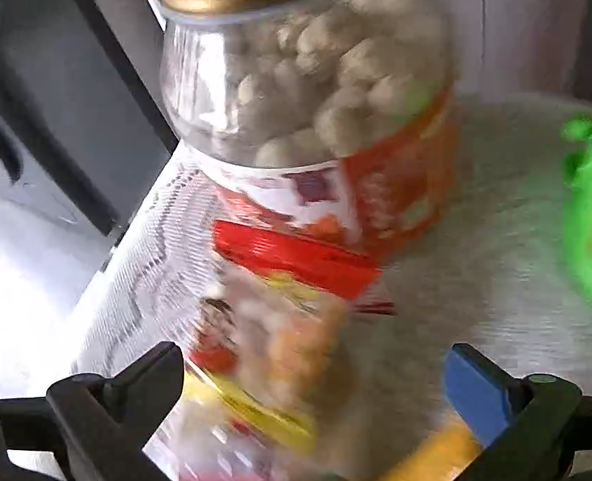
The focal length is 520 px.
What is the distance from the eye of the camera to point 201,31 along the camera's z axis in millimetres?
163

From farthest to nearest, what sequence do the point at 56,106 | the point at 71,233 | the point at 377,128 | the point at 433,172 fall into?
the point at 71,233 > the point at 56,106 > the point at 433,172 > the point at 377,128

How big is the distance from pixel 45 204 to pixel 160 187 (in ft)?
2.666

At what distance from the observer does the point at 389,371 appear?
0.203 m

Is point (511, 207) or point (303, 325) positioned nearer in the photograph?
point (303, 325)

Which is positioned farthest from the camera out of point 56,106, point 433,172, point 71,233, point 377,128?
point 71,233

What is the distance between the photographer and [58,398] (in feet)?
0.264

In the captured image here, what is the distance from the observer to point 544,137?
0.244 metres

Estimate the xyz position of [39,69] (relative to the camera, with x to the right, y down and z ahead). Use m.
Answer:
(-0.317, -0.208, 0.568)

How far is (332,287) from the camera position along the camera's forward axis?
19.8 centimetres

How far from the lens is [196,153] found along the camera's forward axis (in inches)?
7.82

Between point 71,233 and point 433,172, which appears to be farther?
point 71,233

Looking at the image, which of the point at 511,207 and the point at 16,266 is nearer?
the point at 511,207

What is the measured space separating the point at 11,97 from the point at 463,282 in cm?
70.9

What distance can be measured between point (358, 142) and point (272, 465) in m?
0.118

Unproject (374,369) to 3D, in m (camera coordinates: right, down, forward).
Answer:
(0.031, 0.052, 0.204)

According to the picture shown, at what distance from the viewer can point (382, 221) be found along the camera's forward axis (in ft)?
0.674

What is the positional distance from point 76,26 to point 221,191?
363mm

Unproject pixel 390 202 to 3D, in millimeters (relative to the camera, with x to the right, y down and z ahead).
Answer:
(36, -15, 199)

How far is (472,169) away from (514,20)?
1.346ft

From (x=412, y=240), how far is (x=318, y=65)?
0.097m

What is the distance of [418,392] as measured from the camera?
19.5 centimetres

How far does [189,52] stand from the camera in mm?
175
